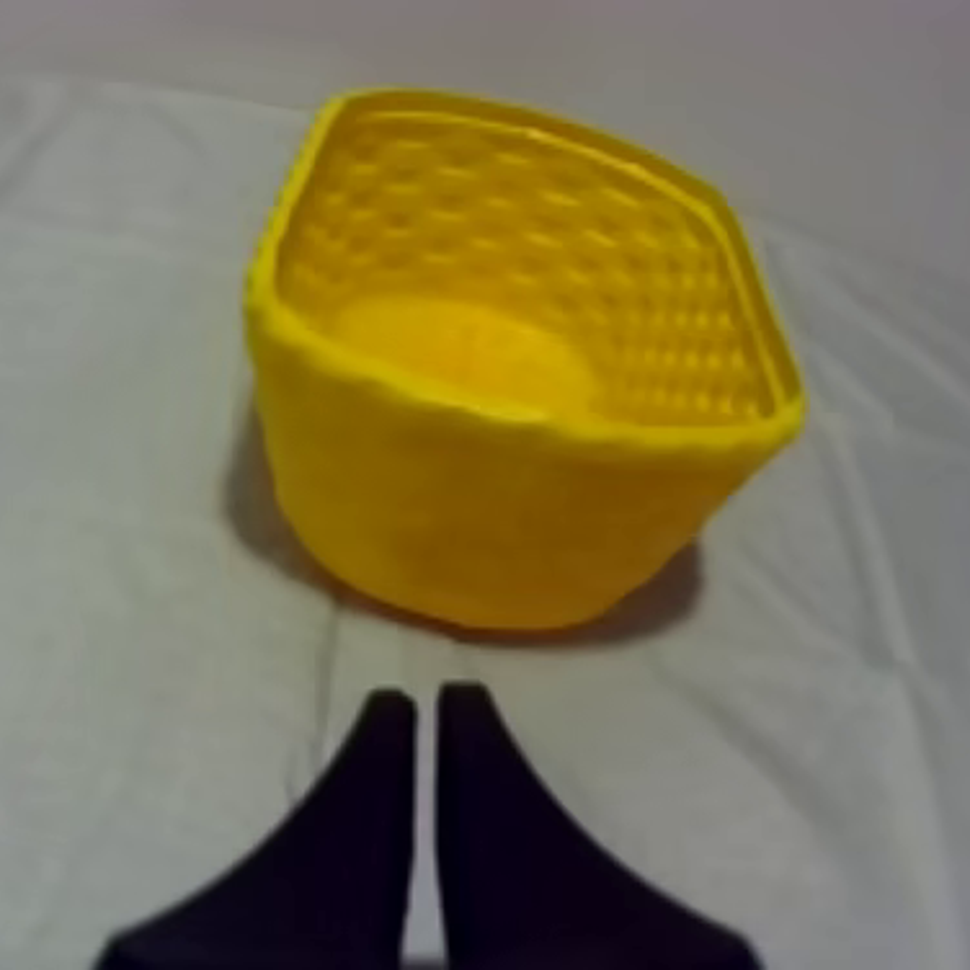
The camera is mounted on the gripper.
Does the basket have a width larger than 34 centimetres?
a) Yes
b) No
b
